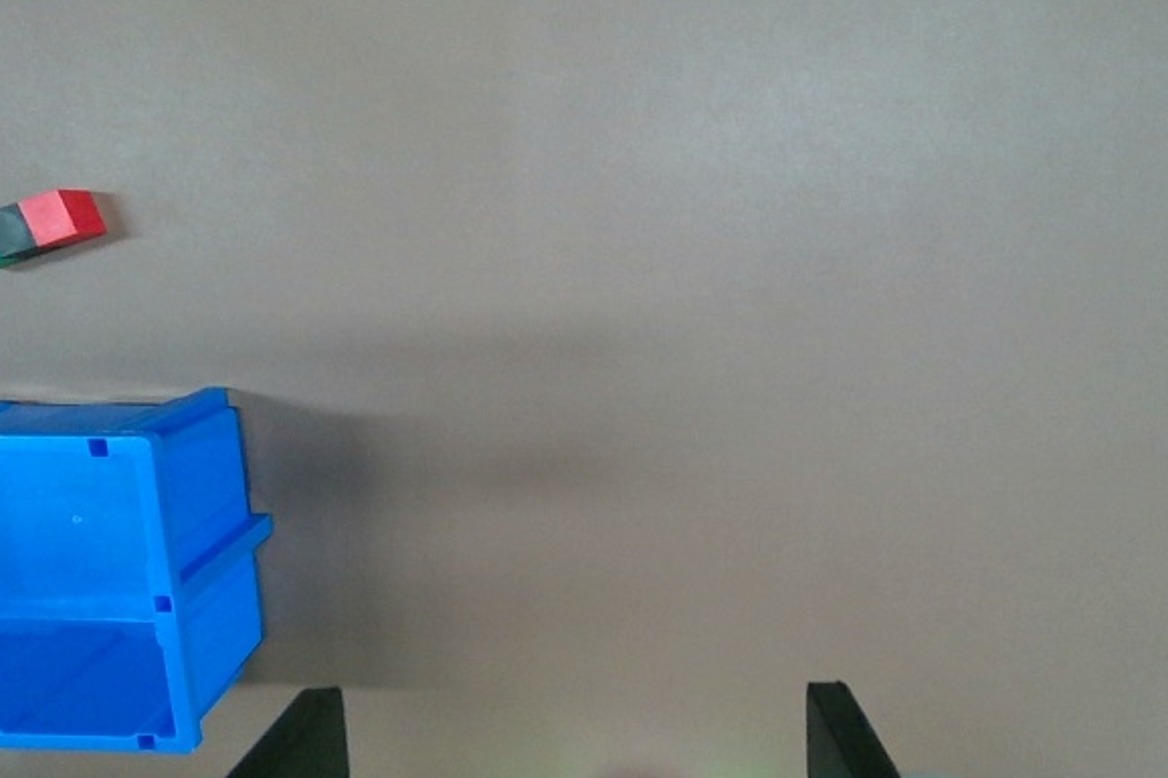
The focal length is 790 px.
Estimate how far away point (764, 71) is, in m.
0.58
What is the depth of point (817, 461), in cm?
65.3
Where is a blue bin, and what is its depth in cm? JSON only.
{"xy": [120, 530], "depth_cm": 69.7}
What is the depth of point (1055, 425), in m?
0.63
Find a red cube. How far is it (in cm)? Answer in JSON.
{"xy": [65, 217], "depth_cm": 59.9}
